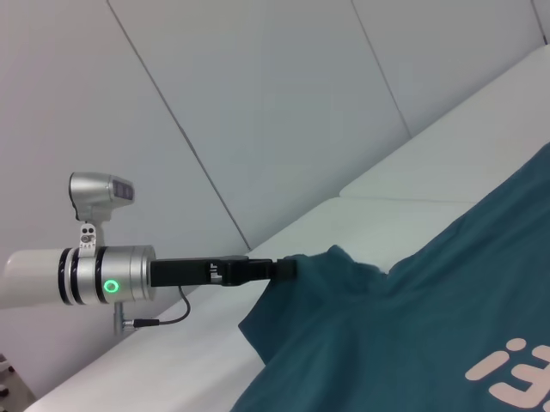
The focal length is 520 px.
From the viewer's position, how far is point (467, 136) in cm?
84.0

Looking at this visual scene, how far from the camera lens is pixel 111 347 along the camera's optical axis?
814 millimetres

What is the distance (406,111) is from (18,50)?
66.9 cm

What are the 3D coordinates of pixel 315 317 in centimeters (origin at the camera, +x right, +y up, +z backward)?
(3.6, -11.0, -52.9)

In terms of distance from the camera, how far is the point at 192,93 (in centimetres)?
84.3

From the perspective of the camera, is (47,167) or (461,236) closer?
(461,236)

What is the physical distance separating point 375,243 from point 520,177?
0.598 ft

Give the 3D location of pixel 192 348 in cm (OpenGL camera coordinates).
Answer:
(-11.0, -17.4, -65.4)

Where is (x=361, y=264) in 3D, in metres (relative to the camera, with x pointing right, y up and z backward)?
(0.088, -0.061, -0.565)

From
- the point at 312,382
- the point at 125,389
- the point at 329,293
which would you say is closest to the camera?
the point at 312,382

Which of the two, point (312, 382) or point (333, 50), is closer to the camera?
point (312, 382)

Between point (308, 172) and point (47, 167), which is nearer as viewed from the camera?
point (47, 167)

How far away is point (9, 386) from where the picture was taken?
298.5 cm

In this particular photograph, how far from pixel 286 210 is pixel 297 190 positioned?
0.043 metres

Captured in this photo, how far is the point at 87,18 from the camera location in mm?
762

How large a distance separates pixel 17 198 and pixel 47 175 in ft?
0.170

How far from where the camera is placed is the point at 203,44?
838mm

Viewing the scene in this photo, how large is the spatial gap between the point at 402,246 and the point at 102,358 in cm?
47.1

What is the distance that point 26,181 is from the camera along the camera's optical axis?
0.754 meters

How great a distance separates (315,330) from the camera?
0.516 meters

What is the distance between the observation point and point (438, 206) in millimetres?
661

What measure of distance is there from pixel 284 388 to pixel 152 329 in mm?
390

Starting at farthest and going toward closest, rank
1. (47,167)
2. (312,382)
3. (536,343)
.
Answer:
(47,167) > (312,382) > (536,343)
